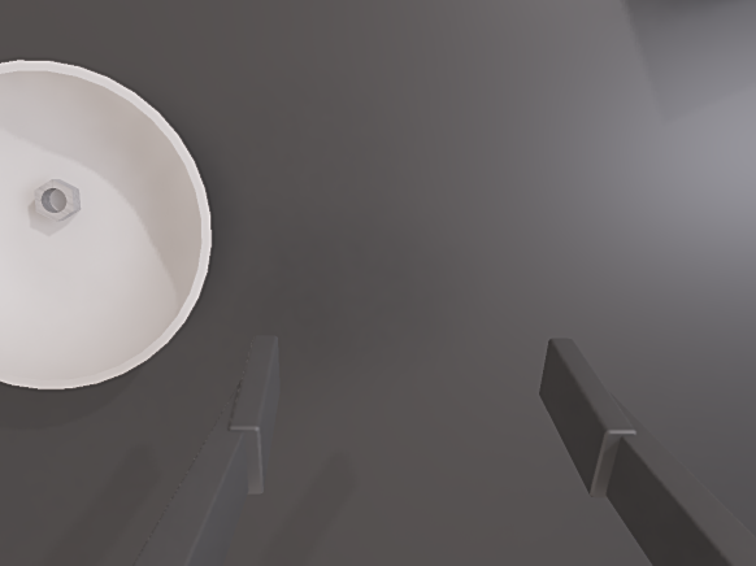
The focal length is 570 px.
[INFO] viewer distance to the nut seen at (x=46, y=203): 20.1 centimeters
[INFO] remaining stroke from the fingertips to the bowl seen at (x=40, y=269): 5.8 centimeters
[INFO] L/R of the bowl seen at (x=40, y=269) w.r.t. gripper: left
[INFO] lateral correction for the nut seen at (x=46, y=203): left by 12.4 centimeters
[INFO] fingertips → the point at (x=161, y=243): 10.5 centimeters
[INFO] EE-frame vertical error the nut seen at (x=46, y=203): up by 2.6 centimeters
